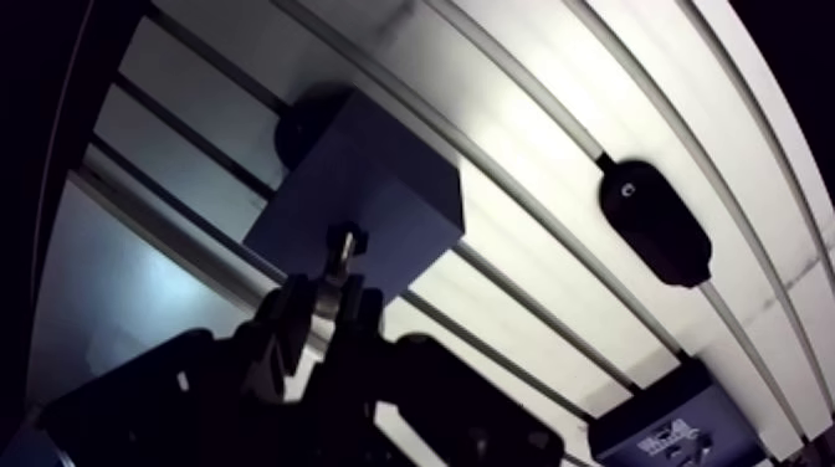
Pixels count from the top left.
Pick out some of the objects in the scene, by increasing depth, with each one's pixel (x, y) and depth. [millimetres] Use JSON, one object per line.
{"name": "dark blue box", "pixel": [355, 162], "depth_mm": 192}
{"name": "black oval device", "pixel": [635, 198], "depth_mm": 255}
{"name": "dark blue box", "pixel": [684, 419], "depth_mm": 371}

